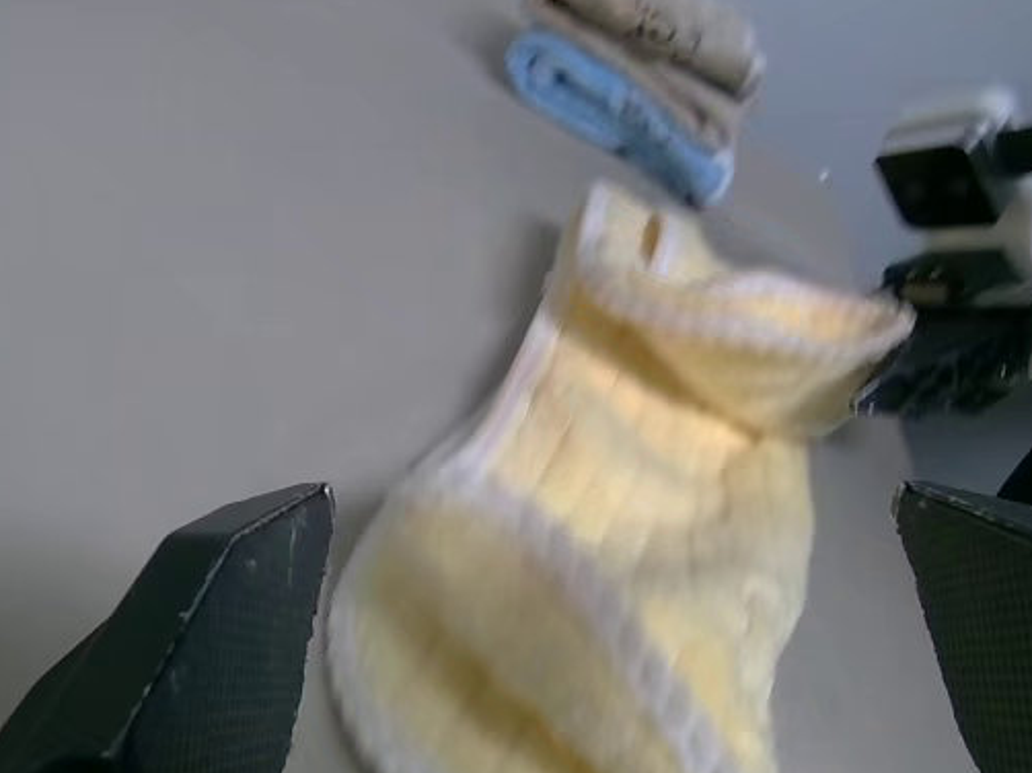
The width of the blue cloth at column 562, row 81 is 1.7 inches.
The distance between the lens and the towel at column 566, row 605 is 5.7 inches.
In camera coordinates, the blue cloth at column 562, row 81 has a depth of 19.5 inches.
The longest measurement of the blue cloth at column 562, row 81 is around 6.3 inches.
